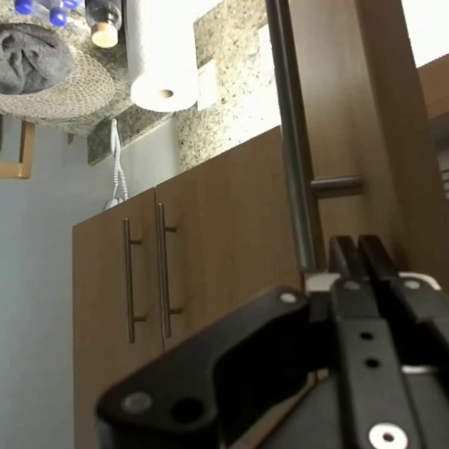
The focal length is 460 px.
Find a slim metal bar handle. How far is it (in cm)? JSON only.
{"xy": [337, 188], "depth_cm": 19.5}
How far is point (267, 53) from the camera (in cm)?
104.8
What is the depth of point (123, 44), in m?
1.108
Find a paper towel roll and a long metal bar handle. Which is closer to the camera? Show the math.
Paper towel roll: at (159, 28), depth ~ 98.8 cm
Long metal bar handle: at (129, 242), depth ~ 75.3 cm
Comparison: 75.3 < 98.8
Answer: long metal bar handle
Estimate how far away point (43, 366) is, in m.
1.586
